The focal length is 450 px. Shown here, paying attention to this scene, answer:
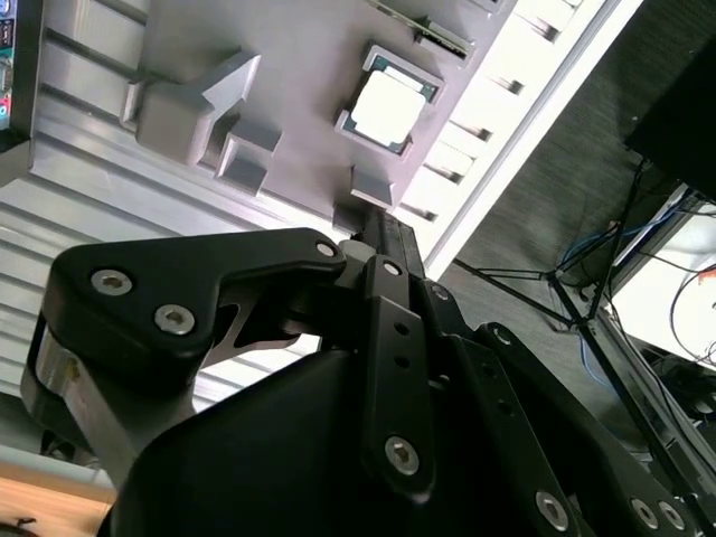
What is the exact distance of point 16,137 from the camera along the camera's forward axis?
0.323 metres

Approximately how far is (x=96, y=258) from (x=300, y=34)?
273 mm

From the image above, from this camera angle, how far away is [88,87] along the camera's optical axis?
1.069 ft

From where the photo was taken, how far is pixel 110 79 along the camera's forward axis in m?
0.323

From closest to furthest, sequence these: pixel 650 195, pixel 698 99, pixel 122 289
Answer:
pixel 122 289 → pixel 698 99 → pixel 650 195

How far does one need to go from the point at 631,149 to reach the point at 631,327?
563 millimetres

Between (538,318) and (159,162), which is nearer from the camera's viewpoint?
(159,162)

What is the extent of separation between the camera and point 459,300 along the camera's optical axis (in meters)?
1.492

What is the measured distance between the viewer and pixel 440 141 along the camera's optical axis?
0.346m

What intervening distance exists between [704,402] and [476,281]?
1.030 metres

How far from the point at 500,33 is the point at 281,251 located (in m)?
0.279

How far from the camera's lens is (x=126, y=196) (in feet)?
1.224

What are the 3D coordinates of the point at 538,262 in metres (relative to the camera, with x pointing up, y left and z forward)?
(0.013, -0.576, 1.398)

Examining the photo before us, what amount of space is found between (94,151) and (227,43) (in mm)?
144

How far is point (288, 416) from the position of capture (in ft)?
0.224

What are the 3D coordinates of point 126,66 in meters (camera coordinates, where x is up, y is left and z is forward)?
(0.144, 0.165, 0.317)

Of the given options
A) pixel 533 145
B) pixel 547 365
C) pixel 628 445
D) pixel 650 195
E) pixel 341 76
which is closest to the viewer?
pixel 341 76

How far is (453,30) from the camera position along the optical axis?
11.68 inches

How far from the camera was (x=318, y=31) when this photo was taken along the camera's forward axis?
0.299 metres

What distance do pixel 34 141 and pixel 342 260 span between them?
0.347 meters

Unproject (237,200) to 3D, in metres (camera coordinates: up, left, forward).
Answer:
(0.055, 0.100, 0.375)

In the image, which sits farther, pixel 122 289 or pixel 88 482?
pixel 88 482
